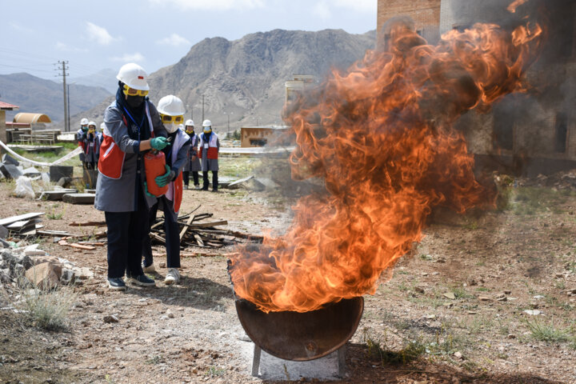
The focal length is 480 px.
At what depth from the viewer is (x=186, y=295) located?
212 inches

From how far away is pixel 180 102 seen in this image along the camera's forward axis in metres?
5.79

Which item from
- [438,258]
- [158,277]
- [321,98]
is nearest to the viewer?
[321,98]

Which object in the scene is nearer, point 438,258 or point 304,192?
point 304,192

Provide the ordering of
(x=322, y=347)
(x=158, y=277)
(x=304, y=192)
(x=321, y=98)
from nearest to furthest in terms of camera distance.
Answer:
1. (x=322, y=347)
2. (x=321, y=98)
3. (x=304, y=192)
4. (x=158, y=277)

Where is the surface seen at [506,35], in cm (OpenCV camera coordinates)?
(204, -146, 447)

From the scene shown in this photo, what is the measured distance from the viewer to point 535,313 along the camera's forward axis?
5.18 metres

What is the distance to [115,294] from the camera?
529 cm

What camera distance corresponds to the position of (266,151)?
6.17 meters

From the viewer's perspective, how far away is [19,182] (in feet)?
38.8

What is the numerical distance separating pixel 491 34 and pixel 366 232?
2.23 meters

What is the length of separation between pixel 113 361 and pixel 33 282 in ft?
6.06

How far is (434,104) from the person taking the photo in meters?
4.26

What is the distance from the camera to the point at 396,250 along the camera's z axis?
3.83 m

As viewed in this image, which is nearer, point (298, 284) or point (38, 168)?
point (298, 284)

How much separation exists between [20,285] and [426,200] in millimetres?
4172

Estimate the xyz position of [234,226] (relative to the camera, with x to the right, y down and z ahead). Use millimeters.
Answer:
(-1076, 693, 9508)

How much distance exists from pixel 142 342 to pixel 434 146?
3.07m

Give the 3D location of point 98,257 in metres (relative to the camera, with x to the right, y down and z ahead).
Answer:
(-2.72, 0.93, 6.83)

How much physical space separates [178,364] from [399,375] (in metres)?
1.71

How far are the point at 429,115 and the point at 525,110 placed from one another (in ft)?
6.45

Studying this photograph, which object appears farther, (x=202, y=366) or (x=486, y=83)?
(x=486, y=83)

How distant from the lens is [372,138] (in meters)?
3.94
